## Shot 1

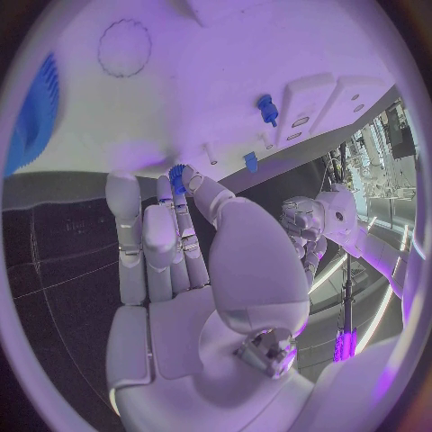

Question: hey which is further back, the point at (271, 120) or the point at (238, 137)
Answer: Farther: the point at (238, 137)

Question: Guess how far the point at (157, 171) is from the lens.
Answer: It's 0.136 m away.

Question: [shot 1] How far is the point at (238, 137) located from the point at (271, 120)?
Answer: ~0.053 m

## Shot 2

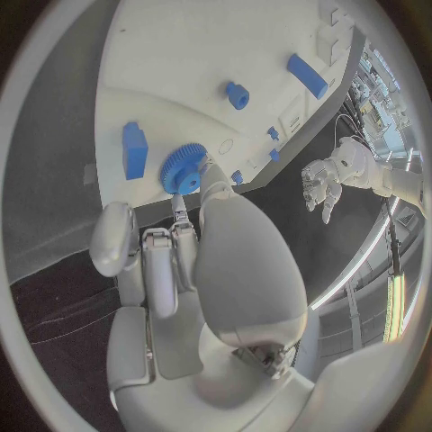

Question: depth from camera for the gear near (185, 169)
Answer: Maybe 0.115 m.

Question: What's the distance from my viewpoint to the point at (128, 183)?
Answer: I'd say 0.101 m.

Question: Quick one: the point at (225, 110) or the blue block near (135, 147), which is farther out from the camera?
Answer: Looks like the point at (225, 110).

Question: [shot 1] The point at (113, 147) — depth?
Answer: Close to 0.069 m.

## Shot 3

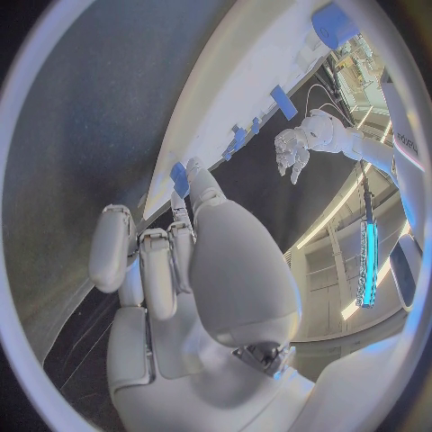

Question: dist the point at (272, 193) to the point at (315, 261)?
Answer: Just about 2.363 m.

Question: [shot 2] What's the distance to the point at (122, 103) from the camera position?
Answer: Maybe 0.049 m.

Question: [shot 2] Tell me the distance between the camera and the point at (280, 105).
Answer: Estimated at 0.135 m.

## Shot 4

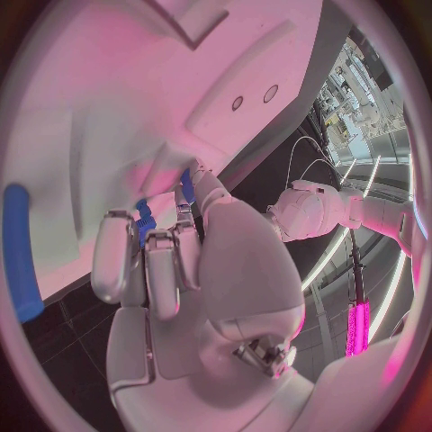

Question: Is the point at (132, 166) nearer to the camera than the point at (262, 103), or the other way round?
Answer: The point at (132, 166) is the nearer one.

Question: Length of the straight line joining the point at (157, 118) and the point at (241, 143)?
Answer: Around 0.151 m.

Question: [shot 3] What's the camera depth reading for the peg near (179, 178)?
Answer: It's roughly 0.115 m from the lens.

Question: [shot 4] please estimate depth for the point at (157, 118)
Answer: 0.062 m from the camera.

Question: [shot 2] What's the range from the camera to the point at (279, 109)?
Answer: It's 0.141 m away.

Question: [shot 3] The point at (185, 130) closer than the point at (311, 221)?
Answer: yes

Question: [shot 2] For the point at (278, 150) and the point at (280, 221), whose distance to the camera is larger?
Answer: The point at (280, 221) is more distant.

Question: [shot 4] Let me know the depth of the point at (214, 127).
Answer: Its depth is about 0.098 m.

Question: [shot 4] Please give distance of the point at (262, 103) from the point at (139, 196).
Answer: Approximately 0.160 m.

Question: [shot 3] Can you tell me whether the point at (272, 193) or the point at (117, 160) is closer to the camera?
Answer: The point at (117, 160) is in front.

